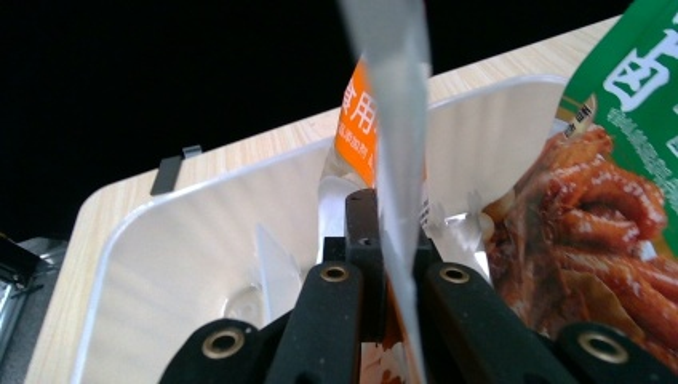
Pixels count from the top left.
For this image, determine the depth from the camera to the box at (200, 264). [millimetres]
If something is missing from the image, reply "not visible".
~203 mm.
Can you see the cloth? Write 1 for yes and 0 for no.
0
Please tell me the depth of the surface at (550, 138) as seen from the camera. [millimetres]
~173 mm.
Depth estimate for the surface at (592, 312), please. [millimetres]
~118 mm.
